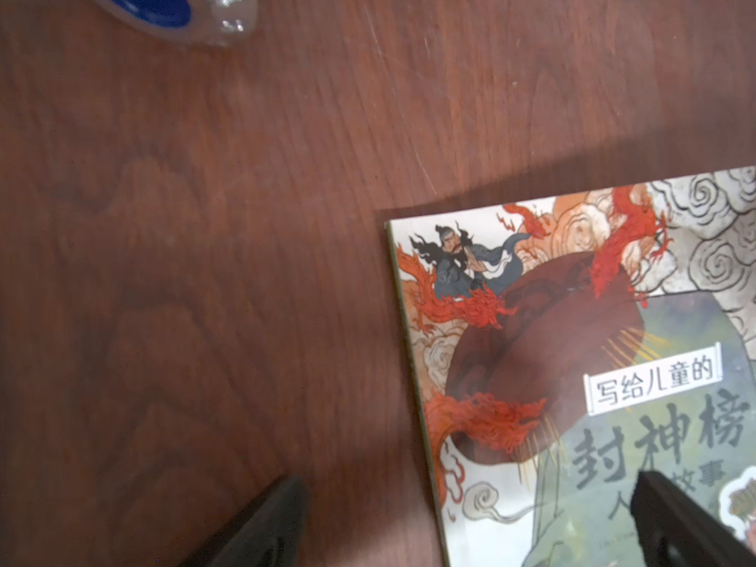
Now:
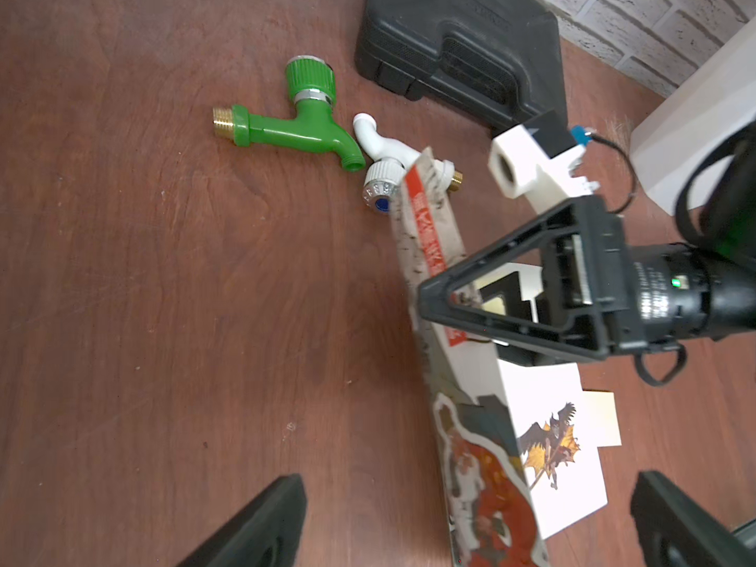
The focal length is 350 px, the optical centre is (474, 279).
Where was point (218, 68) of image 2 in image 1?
out of view
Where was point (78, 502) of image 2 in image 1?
out of view
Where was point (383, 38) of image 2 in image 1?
out of view
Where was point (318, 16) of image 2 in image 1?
out of view
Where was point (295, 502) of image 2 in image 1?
on the gripper
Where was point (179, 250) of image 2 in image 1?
out of view
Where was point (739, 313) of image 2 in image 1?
moved
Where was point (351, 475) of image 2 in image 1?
out of view
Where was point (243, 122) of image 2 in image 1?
out of view
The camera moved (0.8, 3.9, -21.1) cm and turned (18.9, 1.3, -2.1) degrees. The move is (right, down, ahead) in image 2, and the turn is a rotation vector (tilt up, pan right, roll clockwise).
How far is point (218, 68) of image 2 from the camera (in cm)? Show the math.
Same point in image 1: out of view, so can't triangulate
Estimated depth ≈ 27.7 cm
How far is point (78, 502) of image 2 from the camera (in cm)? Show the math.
Same point in image 1: out of view, so can't triangulate
Estimated depth ≈ 18.0 cm
